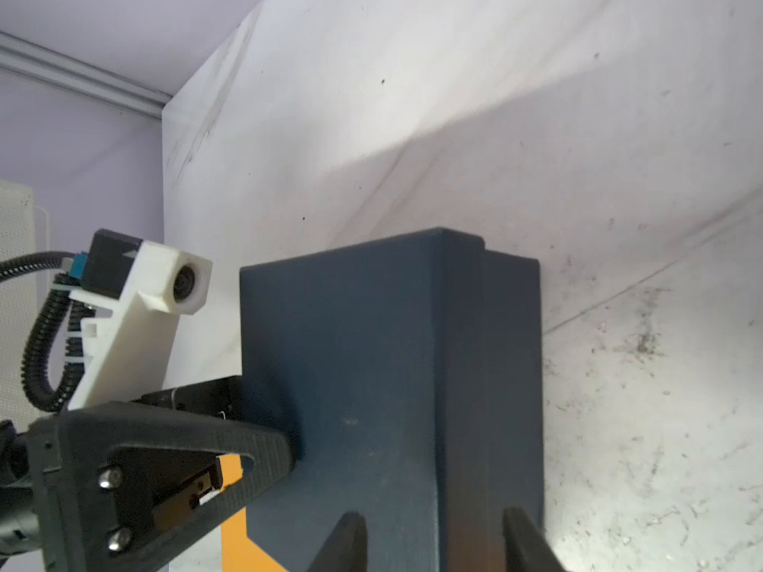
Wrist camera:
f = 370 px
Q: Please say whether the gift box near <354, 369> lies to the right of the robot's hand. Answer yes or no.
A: No.
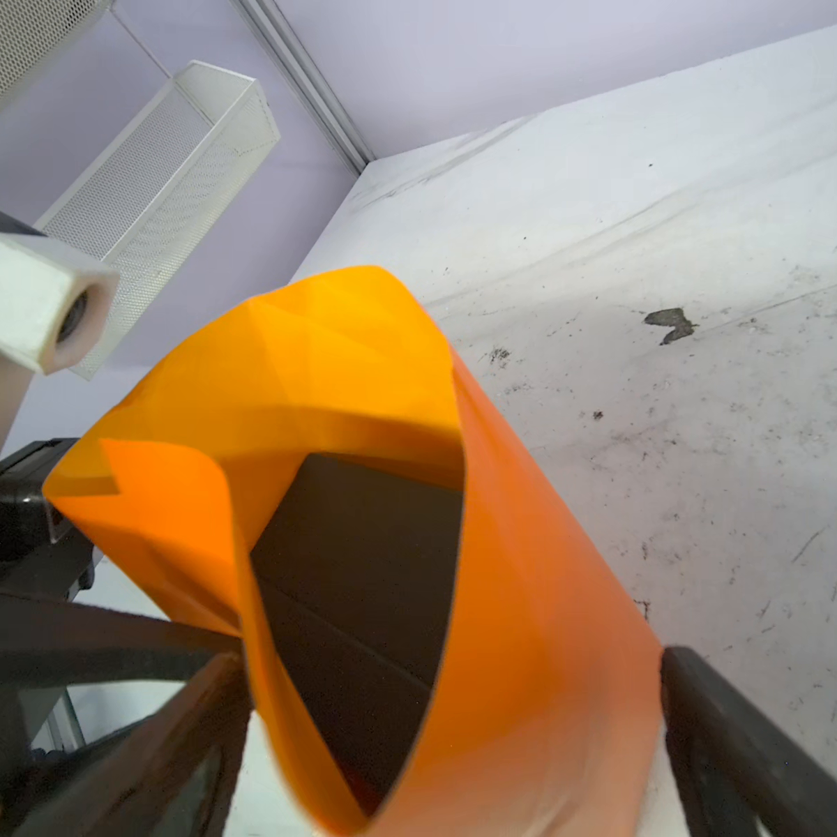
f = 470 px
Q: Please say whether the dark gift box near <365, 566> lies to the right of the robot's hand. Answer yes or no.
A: No.
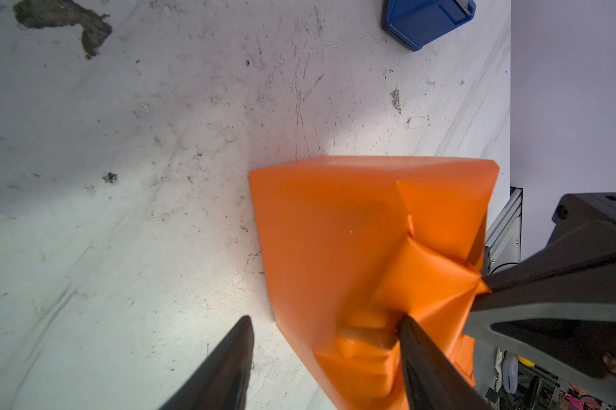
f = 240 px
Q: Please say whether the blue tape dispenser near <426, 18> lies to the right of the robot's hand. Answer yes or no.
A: Yes.
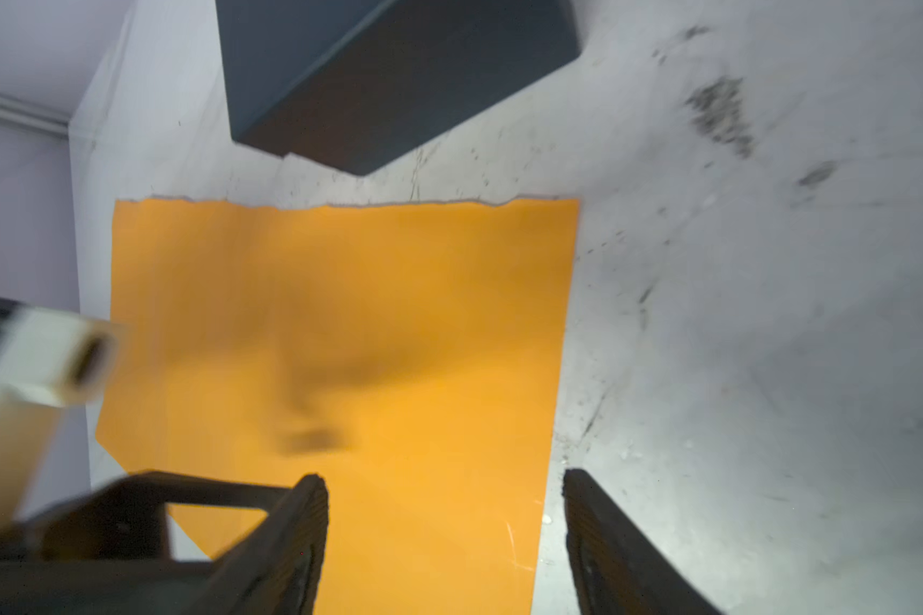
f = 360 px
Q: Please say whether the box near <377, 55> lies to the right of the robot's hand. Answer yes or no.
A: No.
